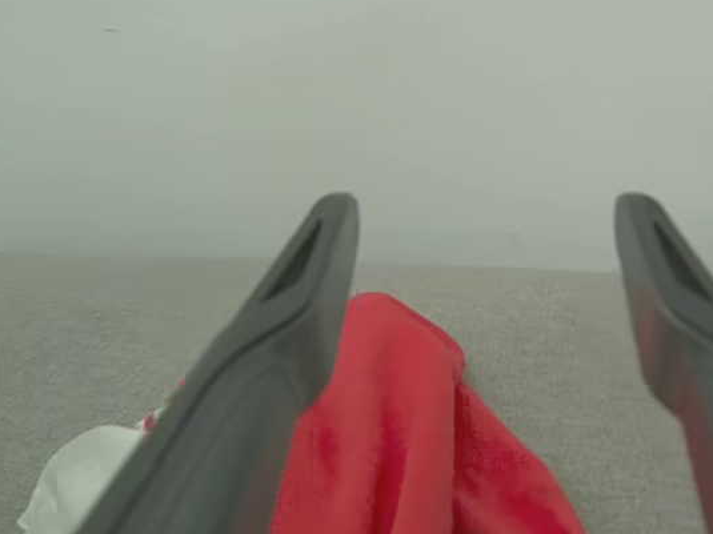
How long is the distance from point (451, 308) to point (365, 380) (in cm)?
15.5

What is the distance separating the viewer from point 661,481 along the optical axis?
0.26 metres

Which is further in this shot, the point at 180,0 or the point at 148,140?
the point at 148,140

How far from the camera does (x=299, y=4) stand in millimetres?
574

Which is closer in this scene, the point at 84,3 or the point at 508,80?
the point at 508,80

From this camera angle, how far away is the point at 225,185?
695 millimetres

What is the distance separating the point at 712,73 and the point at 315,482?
1.467ft

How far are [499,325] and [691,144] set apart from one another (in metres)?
0.27

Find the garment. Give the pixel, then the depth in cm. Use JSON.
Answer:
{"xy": [417, 504], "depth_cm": 21.3}

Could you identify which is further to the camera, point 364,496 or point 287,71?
point 287,71

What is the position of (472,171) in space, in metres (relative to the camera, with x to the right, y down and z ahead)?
(0.106, -0.088, 0.589)

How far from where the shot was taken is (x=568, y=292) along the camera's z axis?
410 millimetres

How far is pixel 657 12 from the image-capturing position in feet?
1.53

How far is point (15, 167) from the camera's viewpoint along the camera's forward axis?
2.588ft

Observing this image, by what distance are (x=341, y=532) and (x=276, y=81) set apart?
488mm

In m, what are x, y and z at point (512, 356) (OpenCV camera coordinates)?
(0.084, 0.048, 0.352)

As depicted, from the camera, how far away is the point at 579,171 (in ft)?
1.81

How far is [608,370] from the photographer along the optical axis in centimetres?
32.8
